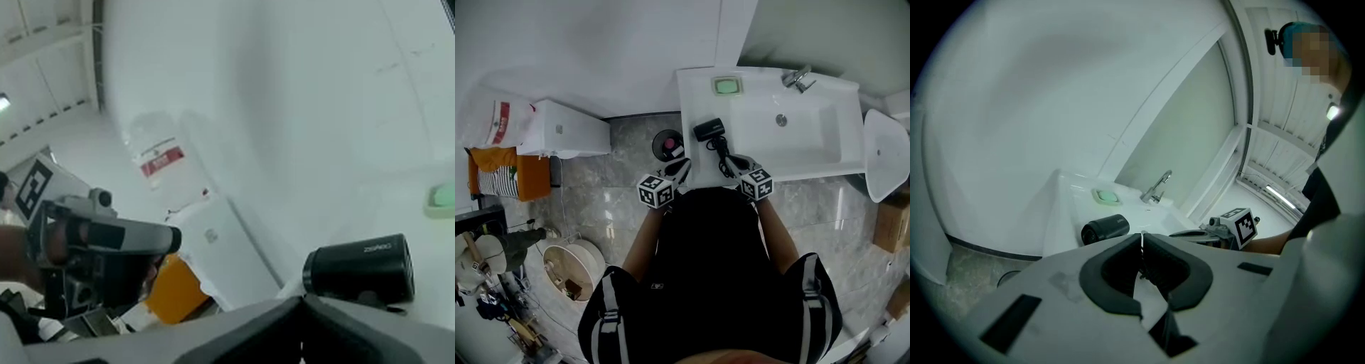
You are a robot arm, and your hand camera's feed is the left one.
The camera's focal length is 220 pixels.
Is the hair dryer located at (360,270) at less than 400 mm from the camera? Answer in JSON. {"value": true}
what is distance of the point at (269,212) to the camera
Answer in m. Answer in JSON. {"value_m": 0.848}
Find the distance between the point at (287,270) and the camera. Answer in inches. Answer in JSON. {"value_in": 39.4}
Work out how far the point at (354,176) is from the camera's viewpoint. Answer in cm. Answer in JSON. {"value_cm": 45.2}
